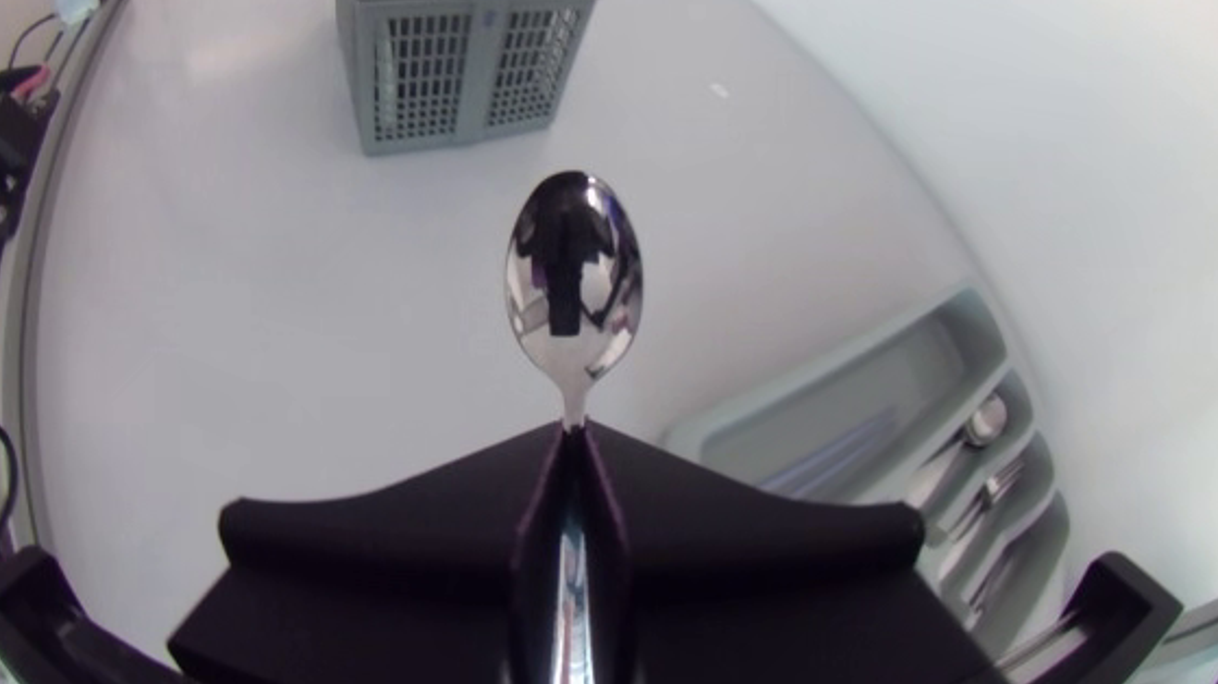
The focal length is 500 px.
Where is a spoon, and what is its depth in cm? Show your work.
Pixel: (571, 273)
Opposite edges: (506, 301), (641, 301)
Apparent span = 641 - 506 = 135 px
Real span: about 2.6 cm
Distance from the camera = focal length * real span / apparent span = 500 * 2.6 / 135 = 9.6 cm
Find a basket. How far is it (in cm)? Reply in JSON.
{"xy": [456, 55], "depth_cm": 25.8}
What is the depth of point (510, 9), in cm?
24.2
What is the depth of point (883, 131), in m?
0.557
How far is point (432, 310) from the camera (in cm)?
26.3
